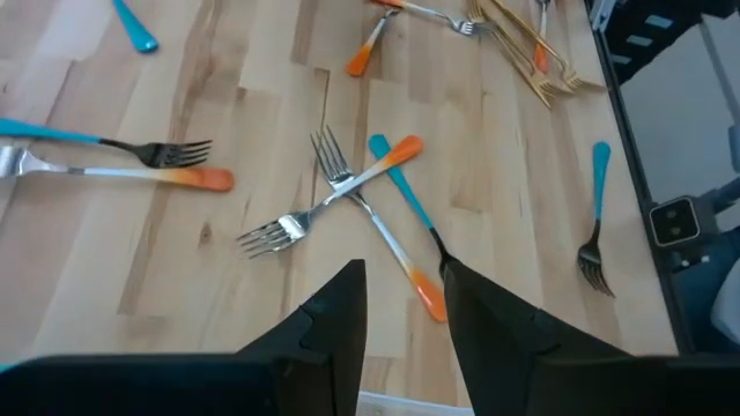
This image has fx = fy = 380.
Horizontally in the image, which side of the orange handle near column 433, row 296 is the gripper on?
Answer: Left
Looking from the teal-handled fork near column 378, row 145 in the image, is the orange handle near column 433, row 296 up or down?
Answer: Down
